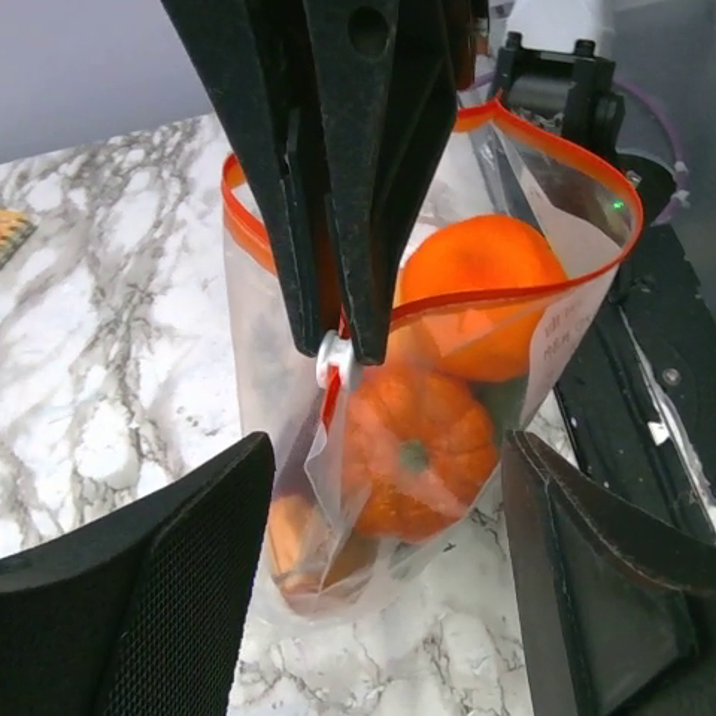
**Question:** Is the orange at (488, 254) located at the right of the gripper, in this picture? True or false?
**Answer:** true

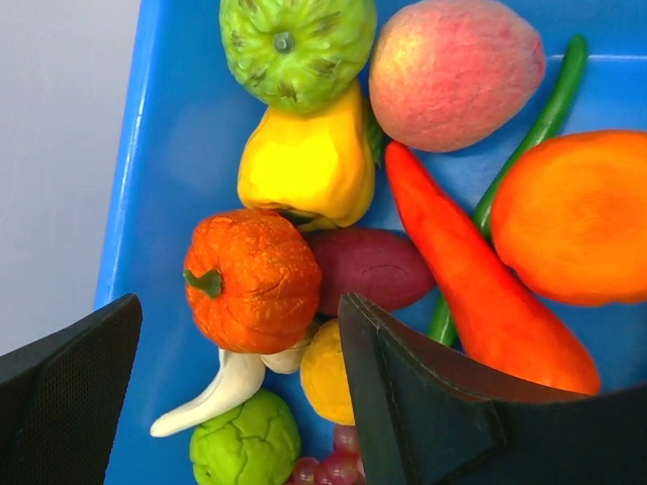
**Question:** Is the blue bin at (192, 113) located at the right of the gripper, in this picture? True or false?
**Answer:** false

